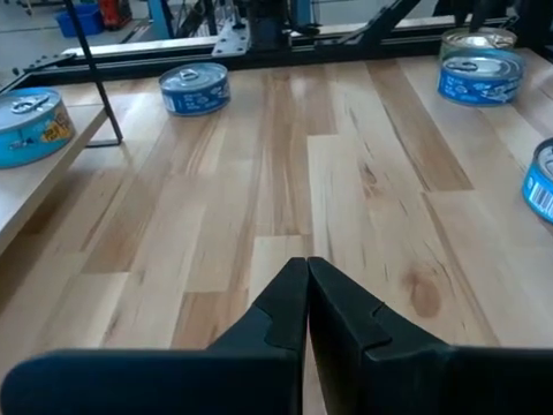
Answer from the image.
The distance between the lens and the surface at x=430, y=171 is 32cm.
Judging by eye, the surface at x=180, y=285 is 25cm from the camera.
Judging by eye, the surface at x=331, y=299 is 8cm from the camera.
The surface at x=355, y=97 appears at a camera distance of 44cm.
